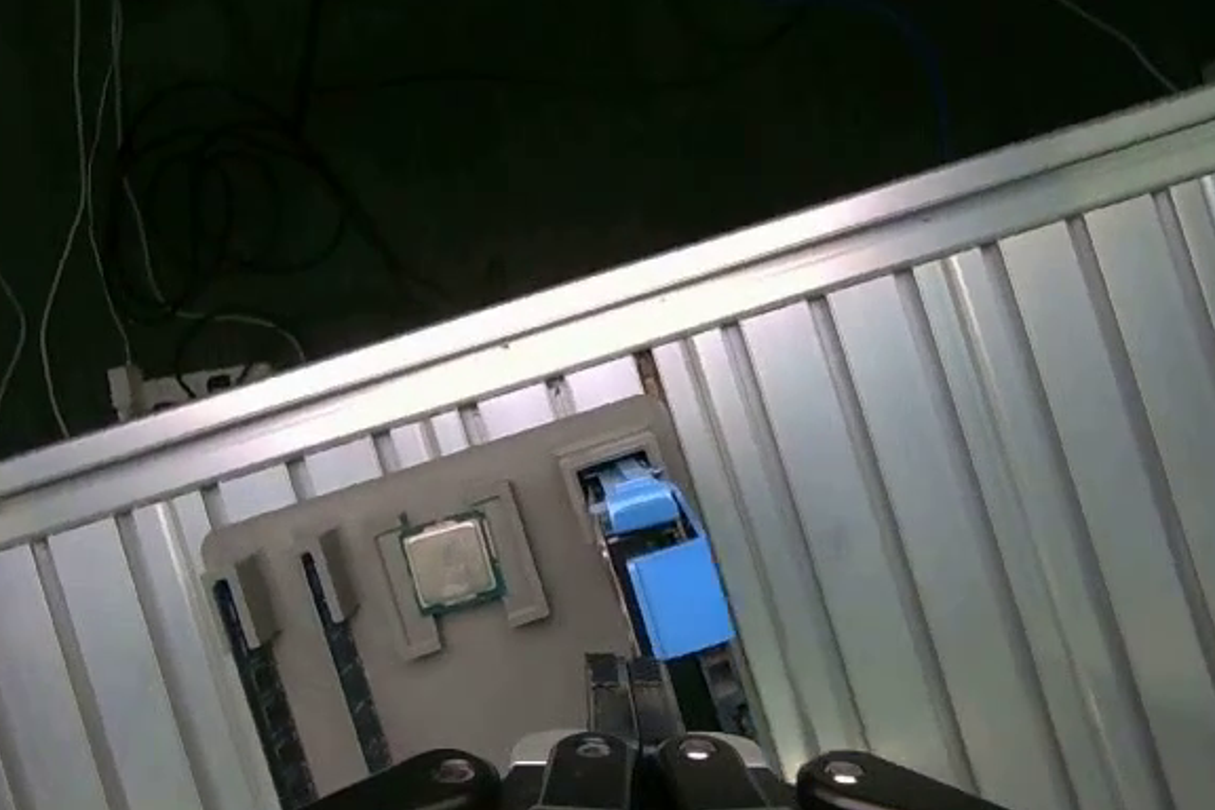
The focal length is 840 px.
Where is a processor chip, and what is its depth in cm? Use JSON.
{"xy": [452, 562], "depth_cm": 34.3}
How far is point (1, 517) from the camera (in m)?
0.365
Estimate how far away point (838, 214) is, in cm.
36.3
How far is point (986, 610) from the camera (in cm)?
36.3
